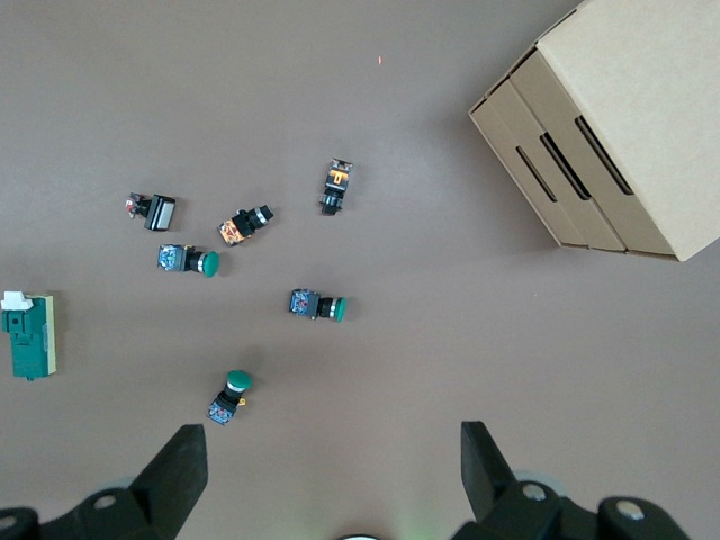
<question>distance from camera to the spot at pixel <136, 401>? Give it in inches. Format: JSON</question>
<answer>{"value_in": 26.7}</answer>
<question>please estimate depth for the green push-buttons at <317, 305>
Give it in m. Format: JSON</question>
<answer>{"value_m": 0.635}</answer>
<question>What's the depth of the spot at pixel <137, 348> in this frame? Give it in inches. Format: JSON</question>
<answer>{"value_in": 26.3}</answer>
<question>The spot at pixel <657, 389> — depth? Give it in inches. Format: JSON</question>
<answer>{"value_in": 26.7}</answer>
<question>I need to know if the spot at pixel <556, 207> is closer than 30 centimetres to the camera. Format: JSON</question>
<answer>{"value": false}</answer>
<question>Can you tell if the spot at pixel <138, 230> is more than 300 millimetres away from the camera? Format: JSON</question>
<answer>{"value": true}</answer>
